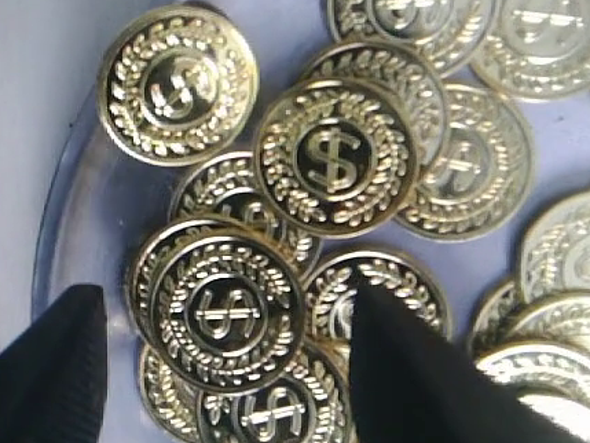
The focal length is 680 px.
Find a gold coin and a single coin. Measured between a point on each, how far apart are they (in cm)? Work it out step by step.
Gold coin: at (230, 308), depth ≈ 14.7 cm
Single coin: at (180, 87), depth ≈ 14.1 cm
Gap across the image ≈ 4.9 cm
Depth gap = 14.7 - 14.1 = 0.6 cm
Straight-line distance = √(gap across the image² + depth gap²) = √(4.9² + 0.6²) = 4.9 cm
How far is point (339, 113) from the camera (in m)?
0.142
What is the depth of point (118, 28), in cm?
15.3
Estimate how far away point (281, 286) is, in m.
0.146
